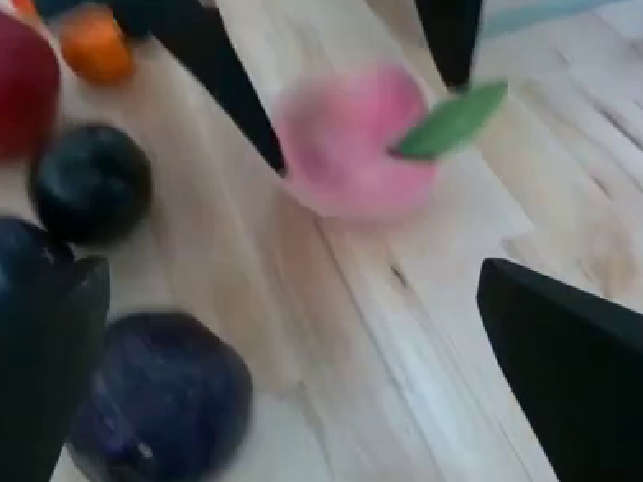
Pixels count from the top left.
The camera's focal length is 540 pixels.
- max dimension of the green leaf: 47 millimetres
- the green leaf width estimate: 20 millimetres
